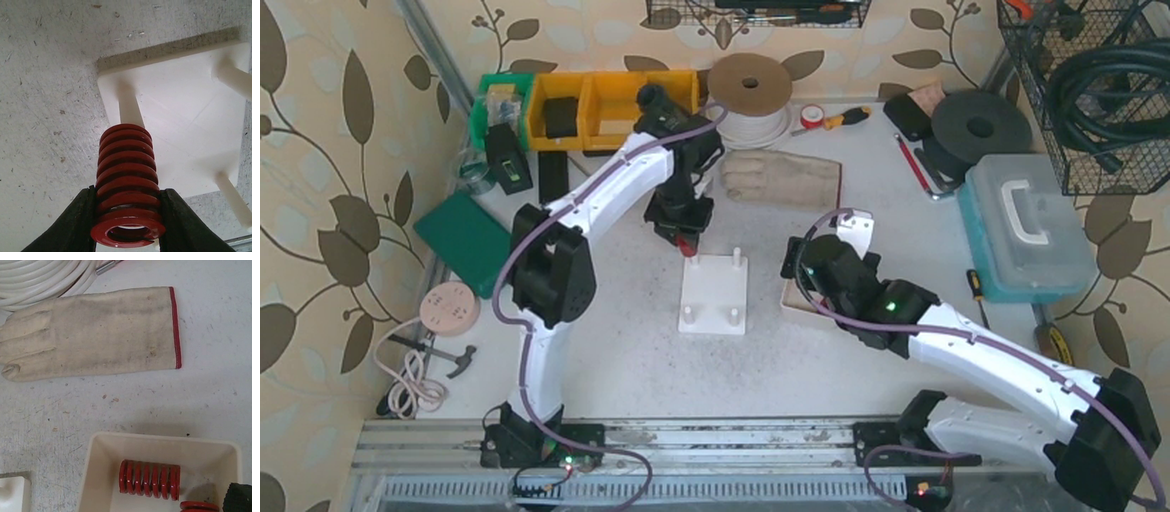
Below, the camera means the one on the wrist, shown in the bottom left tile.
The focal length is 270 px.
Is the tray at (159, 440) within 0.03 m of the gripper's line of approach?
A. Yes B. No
B
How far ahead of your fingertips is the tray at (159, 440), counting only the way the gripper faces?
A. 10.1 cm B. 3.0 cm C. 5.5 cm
A
